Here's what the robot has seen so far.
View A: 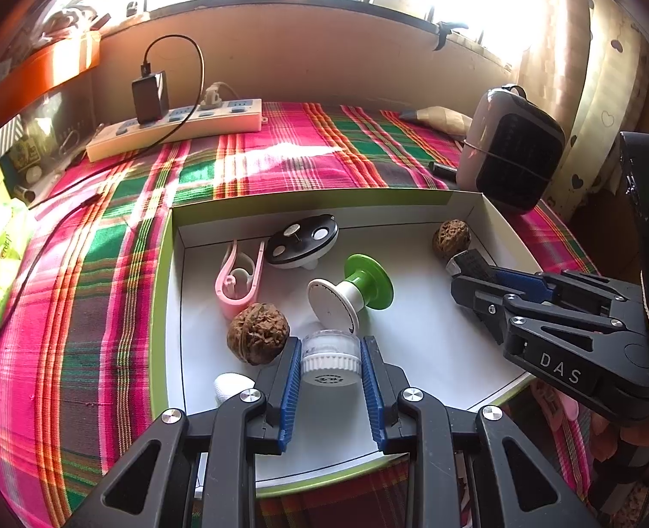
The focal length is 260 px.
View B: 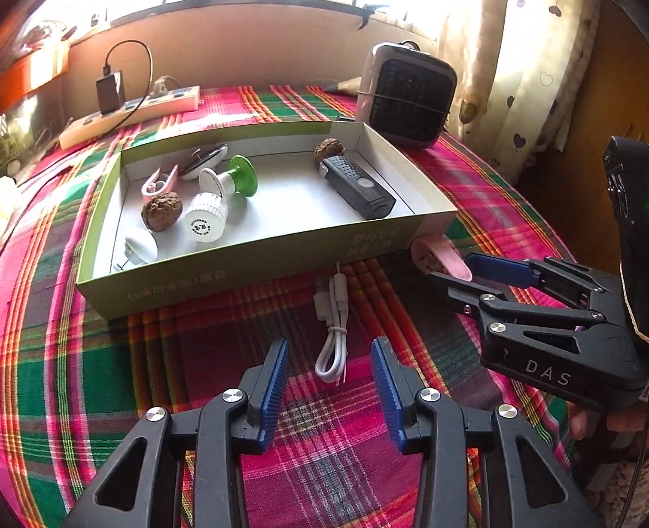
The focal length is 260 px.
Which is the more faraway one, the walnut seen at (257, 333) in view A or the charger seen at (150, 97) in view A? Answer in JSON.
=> {"estimate": "charger"}
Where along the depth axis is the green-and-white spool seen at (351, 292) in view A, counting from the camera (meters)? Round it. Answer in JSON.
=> {"estimate_m": 0.12}
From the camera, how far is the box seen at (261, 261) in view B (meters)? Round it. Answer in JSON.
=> {"estimate_m": 0.13}
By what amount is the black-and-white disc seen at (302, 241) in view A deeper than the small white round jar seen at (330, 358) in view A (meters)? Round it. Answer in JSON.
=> {"estimate_m": 0.04}
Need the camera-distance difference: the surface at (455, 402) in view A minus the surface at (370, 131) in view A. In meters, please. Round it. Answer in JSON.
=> {"estimate_m": -0.22}
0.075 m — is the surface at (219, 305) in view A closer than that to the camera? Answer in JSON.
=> {"estimate": false}
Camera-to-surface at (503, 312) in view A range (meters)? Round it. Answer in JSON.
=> {"estimate_m": 0.11}
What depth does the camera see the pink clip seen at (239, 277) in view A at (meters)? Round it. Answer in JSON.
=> {"estimate_m": 0.13}
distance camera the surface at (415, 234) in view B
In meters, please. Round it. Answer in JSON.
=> {"estimate_m": 0.17}
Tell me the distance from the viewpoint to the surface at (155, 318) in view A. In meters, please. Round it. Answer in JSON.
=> {"estimate_m": 0.09}
